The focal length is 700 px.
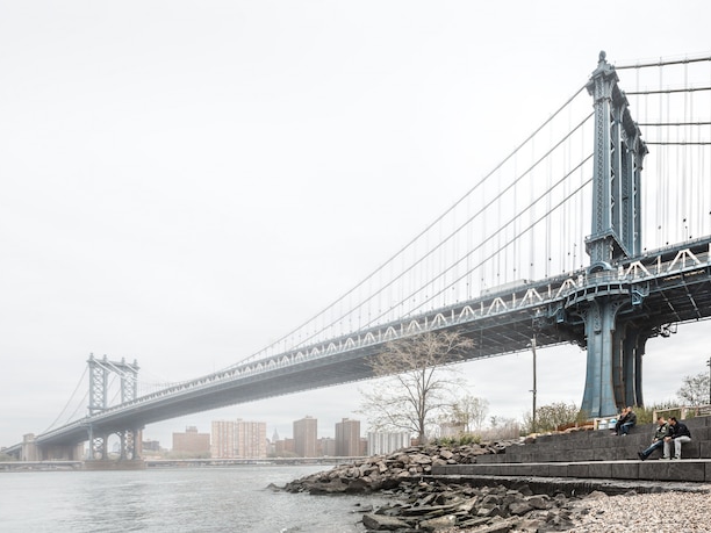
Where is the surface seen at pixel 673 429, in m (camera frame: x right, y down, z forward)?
(7.17, 3.67, 15.71)

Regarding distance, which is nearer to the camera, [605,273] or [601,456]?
[601,456]

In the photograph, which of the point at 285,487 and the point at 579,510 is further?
the point at 285,487

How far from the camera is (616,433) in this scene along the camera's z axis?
69.7 feet

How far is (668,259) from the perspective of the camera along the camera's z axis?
4616cm

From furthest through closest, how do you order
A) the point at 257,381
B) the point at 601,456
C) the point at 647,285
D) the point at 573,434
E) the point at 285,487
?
the point at 257,381, the point at 647,285, the point at 285,487, the point at 573,434, the point at 601,456

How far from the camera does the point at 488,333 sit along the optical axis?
55.5 m

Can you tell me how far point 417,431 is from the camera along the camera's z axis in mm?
38374

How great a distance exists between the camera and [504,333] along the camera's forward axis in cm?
5584

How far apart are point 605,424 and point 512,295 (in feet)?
96.3

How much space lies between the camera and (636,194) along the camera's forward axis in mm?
56874

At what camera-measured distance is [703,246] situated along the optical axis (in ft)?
144

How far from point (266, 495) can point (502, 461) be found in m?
13.7

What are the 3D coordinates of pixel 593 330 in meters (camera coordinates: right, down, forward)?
(14.97, 4.03, 43.91)

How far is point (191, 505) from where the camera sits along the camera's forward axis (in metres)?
30.5

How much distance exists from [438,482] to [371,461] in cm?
826

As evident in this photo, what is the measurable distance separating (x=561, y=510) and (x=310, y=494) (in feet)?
64.9

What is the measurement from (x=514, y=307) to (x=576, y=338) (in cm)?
499

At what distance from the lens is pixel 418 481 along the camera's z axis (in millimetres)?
26749

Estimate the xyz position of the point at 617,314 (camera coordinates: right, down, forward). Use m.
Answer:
(16.58, 3.02, 44.09)

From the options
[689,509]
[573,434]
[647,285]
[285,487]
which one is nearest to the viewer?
[689,509]

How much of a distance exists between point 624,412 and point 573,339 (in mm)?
31306

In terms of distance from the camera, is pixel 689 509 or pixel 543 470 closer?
pixel 689 509
